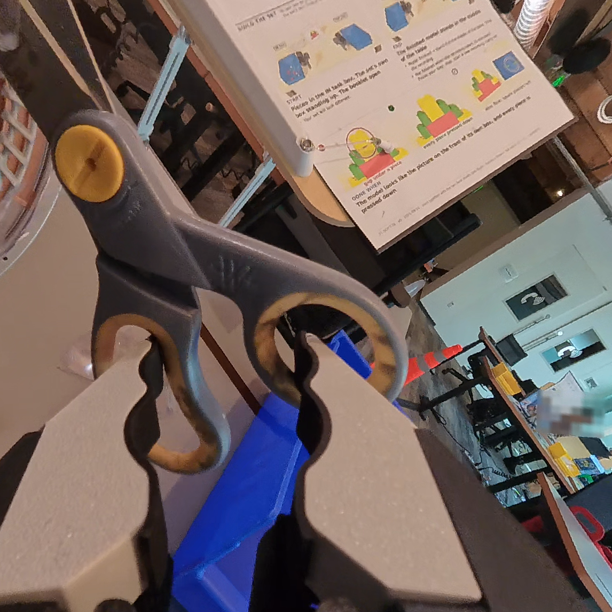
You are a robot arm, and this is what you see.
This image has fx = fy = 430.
The photo places point x=68, y=203 at a depth of 15 inches.
From the viewpoint of this photo, point x=57, y=34 is 4 inches away.
As the crow flies, point x=68, y=203 to point x=572, y=594 is 16 inches.
A string stretched from point x=493, y=474 to point x=204, y=600 would measure 218 inches.
Point x=57, y=34 and point x=358, y=535 sit about 5 inches from each other.
Point x=493, y=474 sits 197 inches from the camera.
The photo places point x=358, y=535 at a depth of 3 inches.
